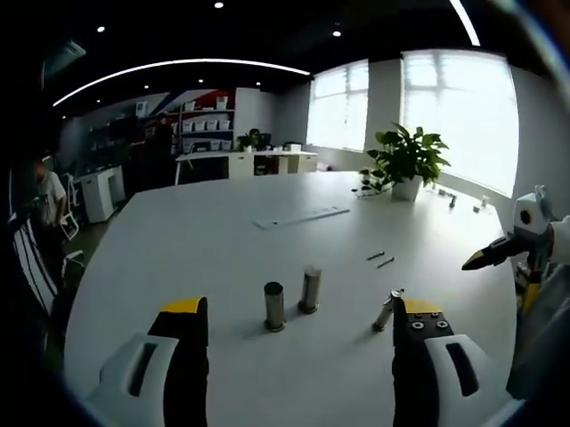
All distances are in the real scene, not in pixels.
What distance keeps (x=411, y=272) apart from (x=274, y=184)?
674mm

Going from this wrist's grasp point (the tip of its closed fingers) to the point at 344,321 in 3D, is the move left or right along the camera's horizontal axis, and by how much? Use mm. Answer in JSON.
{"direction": "right", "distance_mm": 57}

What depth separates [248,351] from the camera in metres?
0.162

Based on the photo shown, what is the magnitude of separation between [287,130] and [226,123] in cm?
167.4

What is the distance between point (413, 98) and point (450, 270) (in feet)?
8.974

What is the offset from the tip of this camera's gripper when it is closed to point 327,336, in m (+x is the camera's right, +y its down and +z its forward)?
(0.032, 0.081, 0.072)

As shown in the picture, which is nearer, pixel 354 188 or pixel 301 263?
pixel 301 263

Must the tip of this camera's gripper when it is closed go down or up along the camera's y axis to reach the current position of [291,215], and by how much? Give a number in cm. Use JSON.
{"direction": "up", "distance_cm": 6.3}

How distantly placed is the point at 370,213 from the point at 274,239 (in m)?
0.341

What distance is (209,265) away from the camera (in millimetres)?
292

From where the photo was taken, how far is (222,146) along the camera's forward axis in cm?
453.0

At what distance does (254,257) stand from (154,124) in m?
5.388

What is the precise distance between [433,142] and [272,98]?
18.075 ft

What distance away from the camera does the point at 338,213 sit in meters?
0.554

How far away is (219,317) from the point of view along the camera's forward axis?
0.657 feet

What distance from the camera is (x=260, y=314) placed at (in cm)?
21.5

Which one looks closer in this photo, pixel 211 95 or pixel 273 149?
pixel 273 149

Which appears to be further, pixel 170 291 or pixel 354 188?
pixel 354 188

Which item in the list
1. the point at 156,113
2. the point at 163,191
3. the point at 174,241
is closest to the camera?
the point at 174,241

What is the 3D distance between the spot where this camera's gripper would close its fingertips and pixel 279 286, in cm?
7.0

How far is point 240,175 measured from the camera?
2.731m

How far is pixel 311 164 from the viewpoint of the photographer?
3.337m

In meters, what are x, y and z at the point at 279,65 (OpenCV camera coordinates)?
(-0.380, -3.301, 3.108)

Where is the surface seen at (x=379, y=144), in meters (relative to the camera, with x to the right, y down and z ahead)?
(1.258, -1.106, 2.520)

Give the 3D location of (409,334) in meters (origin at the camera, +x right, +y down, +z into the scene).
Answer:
(0.051, 0.053, 0.062)

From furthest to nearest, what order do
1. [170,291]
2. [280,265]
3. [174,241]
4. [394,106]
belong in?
[394,106] → [174,241] → [280,265] → [170,291]

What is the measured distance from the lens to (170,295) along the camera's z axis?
21.3cm
